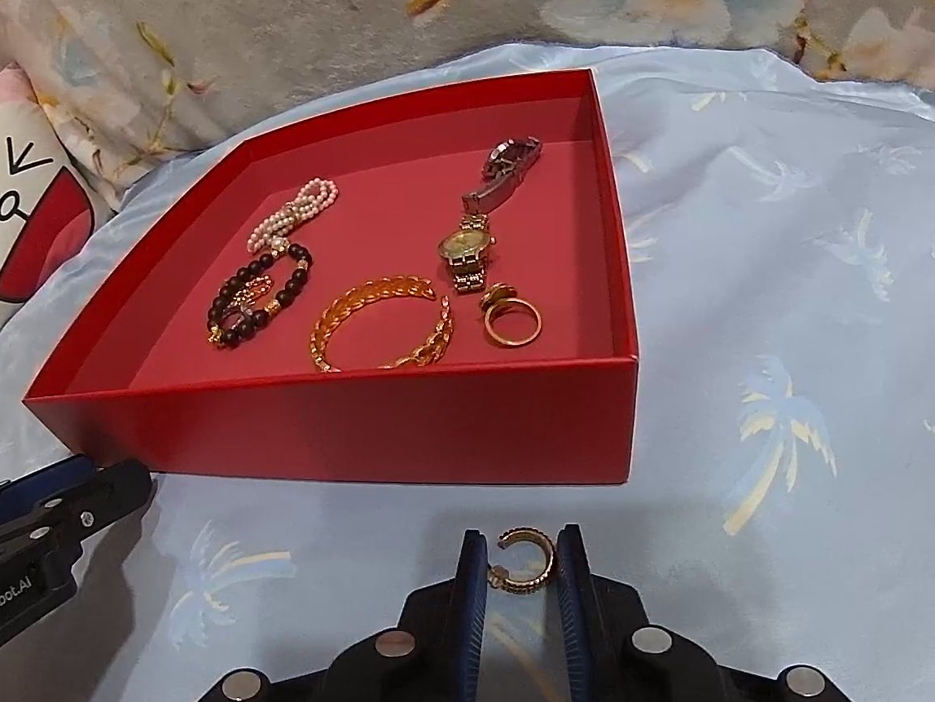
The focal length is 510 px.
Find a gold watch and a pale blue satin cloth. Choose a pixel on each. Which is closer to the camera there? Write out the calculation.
Gold watch: pixel (467, 244), depth ≈ 19.5 cm
Pale blue satin cloth: pixel (902, 457), depth ≈ 12.6 cm
Comparison: 12.6 < 19.5
Closer: pale blue satin cloth
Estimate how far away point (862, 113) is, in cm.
23.7
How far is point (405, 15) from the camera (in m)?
0.308
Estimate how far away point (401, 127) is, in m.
0.271
